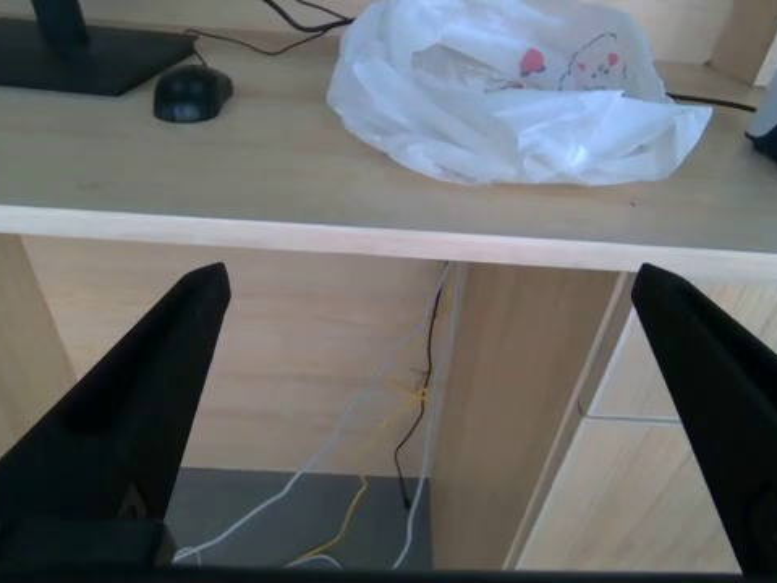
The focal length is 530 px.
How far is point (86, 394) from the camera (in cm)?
8.4
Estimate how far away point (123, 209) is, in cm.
28.7
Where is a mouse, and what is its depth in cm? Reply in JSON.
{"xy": [193, 88], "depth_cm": 39.2}
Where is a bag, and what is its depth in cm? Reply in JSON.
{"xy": [434, 91], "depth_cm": 31.8}
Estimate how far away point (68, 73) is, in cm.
43.8
